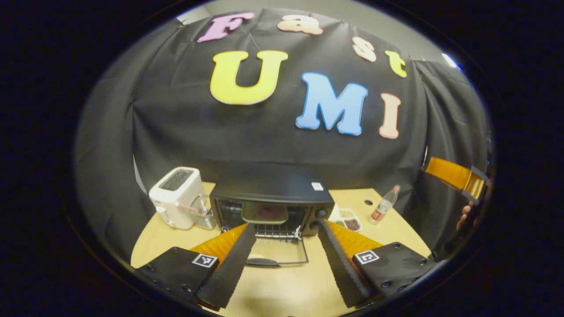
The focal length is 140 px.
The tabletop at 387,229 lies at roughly 42.5 centimetres from the camera.
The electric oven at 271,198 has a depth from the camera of 34.9 centimetres.
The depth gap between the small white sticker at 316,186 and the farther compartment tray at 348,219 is 6.9 centimetres.
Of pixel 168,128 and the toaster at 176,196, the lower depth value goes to the toaster at 176,196.
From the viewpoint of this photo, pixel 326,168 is 72.5 centimetres away.
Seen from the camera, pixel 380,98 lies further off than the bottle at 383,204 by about 14.0 centimetres.
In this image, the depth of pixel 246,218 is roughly 41.0 centimetres.
